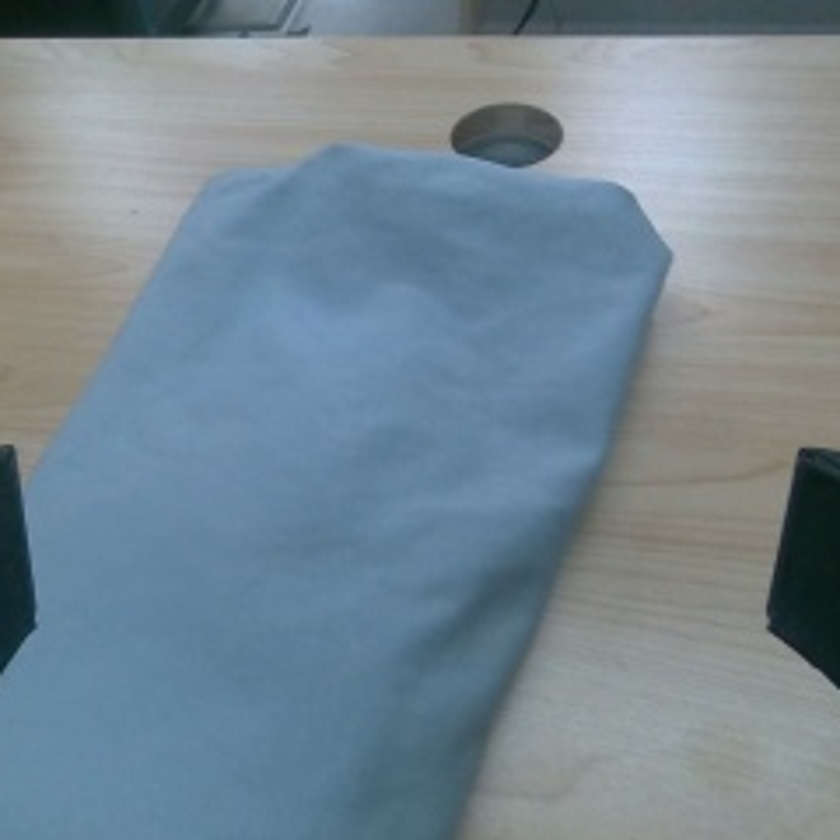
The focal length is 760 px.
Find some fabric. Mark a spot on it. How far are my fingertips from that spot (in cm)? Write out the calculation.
Where the fingertips would meet: at (394, 463), depth ≈ 11.2 cm
Fabric: at (316, 470), depth ≈ 21.6 cm
Forward = object depth - fingertip depth = 21.6 - 11.2 = 10.4 cm
Right of the fingertips ≈ -1.4 cm
Down from the fingertips ≈ 0.8 cm
Straight-line distance = √(forward² + right² + down²) = √(10.4² + (-1.4)² + 0.8²) = 10.5 cm
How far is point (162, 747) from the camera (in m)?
0.174
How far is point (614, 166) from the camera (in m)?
0.323
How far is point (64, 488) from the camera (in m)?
0.236
